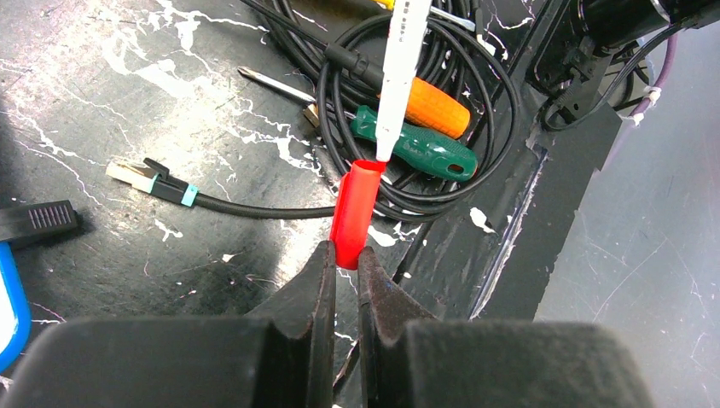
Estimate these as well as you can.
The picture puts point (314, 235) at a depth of 22.9 cm.
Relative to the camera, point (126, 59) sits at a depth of 19.5 cm.
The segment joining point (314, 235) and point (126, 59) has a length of 14.2 cm.
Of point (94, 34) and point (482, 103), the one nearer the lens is point (94, 34).
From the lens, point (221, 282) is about 20.5 cm away.
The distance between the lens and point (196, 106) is 20.8 cm.
